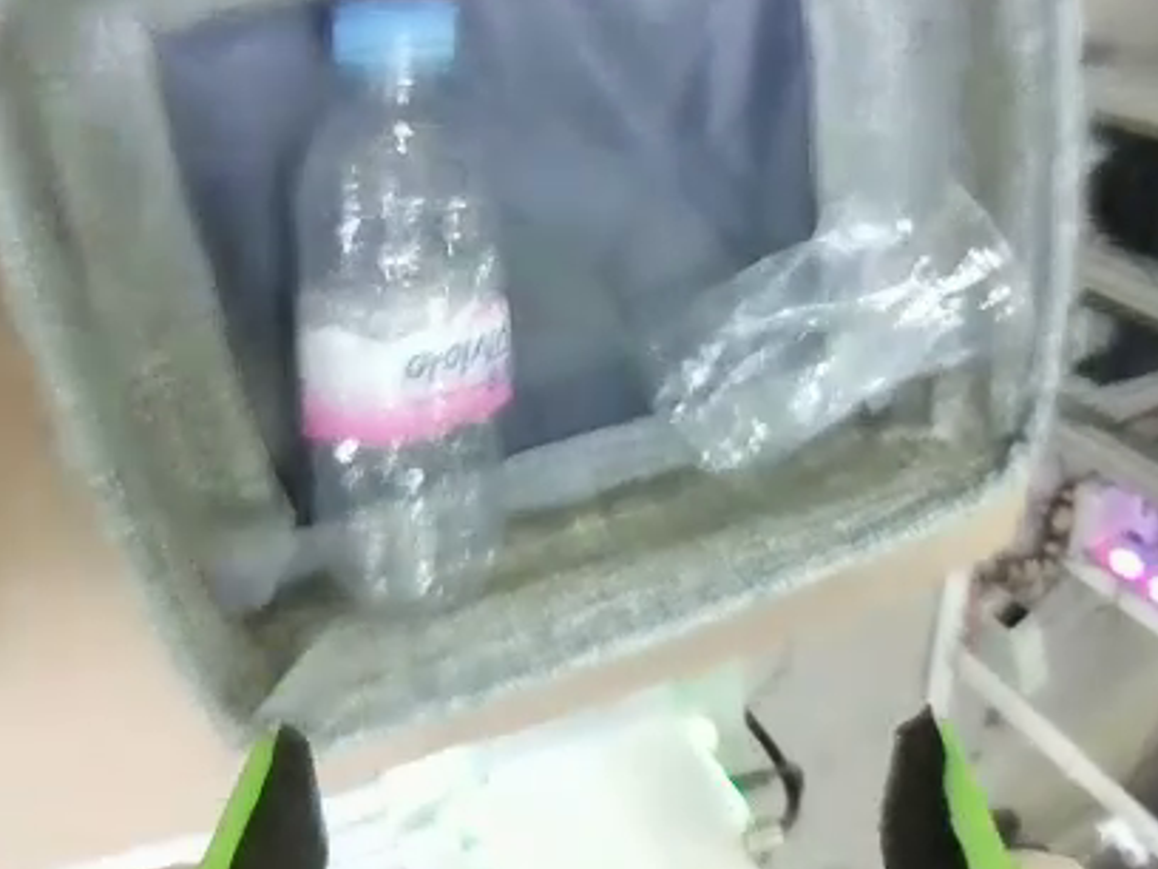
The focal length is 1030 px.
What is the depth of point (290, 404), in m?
0.303
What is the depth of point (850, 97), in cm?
32.7
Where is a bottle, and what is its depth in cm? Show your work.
Position in the image: (404, 310)
Endpoints: (299, 303), (506, 303)
Size in pixels = 506 - 299 = 207 px
Actual size ≈ 5.6 cm
Distance from the camera = focal length · actual size / size in pixels = 1030 · 5.6 / 207 = 27.9 cm
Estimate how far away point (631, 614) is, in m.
0.308
